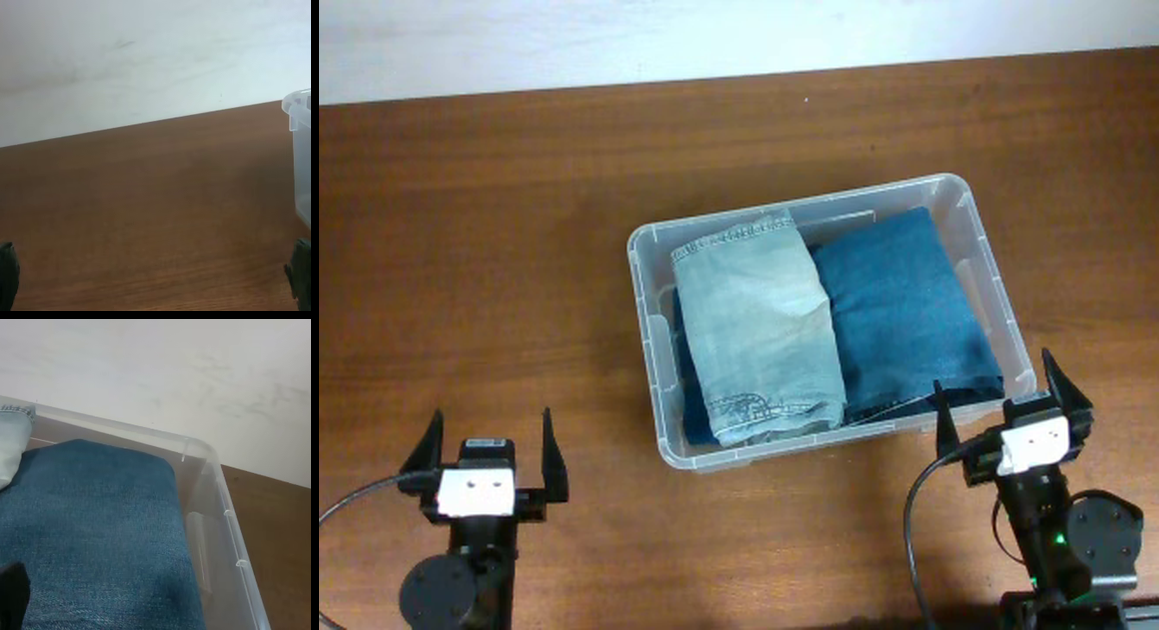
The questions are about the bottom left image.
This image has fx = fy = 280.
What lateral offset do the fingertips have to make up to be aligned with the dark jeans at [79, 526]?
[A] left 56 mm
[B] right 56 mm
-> A
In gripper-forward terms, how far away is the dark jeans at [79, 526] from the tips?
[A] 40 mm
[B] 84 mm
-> B
